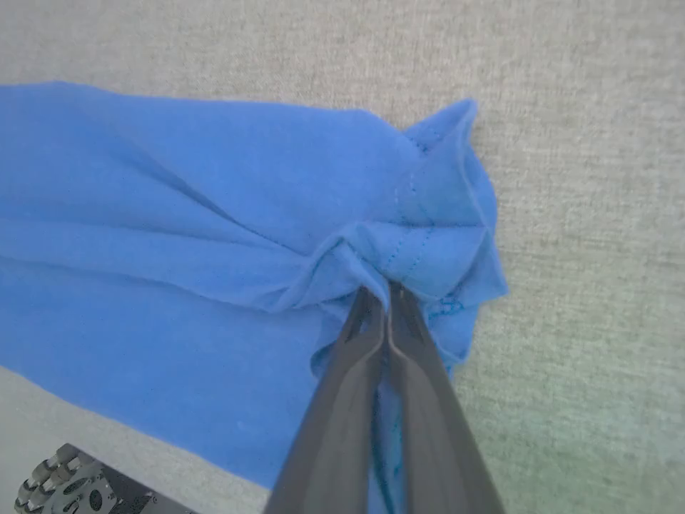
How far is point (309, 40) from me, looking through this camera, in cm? It's roughly 12.1 centimetres from the lens.
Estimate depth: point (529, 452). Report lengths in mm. Its depth is about 88 millimetres.
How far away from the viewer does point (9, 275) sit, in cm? Maybe 18.8 centimetres.
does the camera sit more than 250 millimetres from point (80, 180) no
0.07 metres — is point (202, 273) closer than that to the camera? no
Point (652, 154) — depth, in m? 0.078 metres or so.
